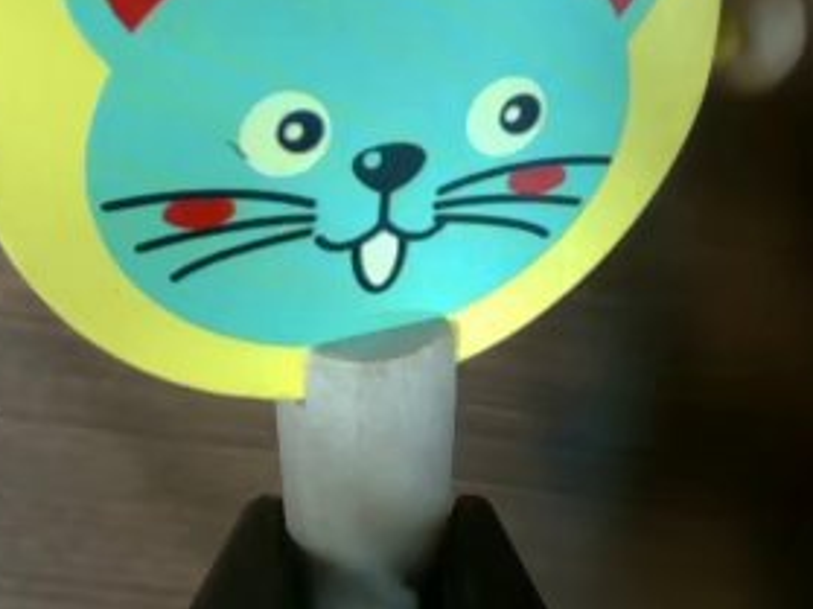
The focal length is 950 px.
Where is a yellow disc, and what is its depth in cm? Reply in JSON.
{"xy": [351, 33], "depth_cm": 5.8}
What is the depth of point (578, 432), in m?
0.177
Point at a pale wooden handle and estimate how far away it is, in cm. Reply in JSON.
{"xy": [371, 423], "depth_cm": 7.3}
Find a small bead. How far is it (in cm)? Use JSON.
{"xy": [770, 33], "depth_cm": 14.8}
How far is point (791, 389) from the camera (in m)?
0.174
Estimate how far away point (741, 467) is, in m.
0.181
